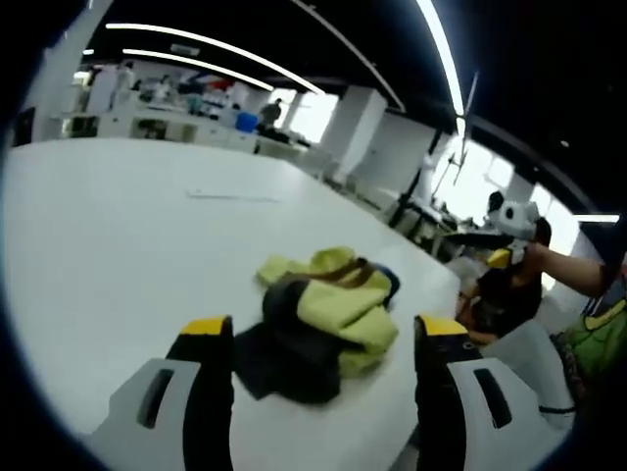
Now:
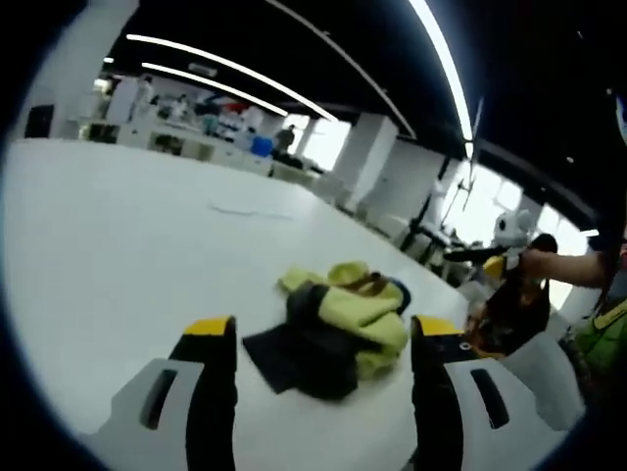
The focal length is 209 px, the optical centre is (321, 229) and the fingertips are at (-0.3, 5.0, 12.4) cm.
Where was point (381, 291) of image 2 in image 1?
[367, 280]
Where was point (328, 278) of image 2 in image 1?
[311, 264]
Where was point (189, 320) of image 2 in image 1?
[181, 320]
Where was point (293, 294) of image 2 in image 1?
[271, 289]
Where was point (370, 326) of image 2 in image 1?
[354, 325]
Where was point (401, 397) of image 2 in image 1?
[383, 395]
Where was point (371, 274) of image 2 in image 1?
[357, 259]
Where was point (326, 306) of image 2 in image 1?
[305, 305]
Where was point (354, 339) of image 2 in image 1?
[335, 340]
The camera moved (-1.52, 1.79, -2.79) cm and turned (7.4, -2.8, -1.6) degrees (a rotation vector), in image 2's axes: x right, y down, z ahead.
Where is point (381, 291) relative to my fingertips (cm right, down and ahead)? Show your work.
In image 1: (367, 280)
Lens distortion: too large to triangulate
Estimated depth ≈ 31.1 cm
Right of the camera ≈ 9.5 cm
Down from the camera ≈ 9.8 cm
Offset = (right, down, depth) − fingertips = (9.5, 9.8, 31.1) − (-0.3, 5.0, 12.4) = (9.8, 4.8, 18.7) cm
Between the fingers? no
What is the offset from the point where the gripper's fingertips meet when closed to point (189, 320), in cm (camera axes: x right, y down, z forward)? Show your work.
In image 1: (181, 320)
Lens distortion: too large to triangulate
Estimated depth ≈ 17.4 cm
Right of the camera ≈ -14.1 cm
Down from the camera ≈ 9.6 cm
Offset = (right, down, depth) − fingertips = (-14.1, 9.6, 17.4) − (-0.3, 5.0, 12.4) = (-13.8, 4.6, 5.0) cm
Between the fingers? no
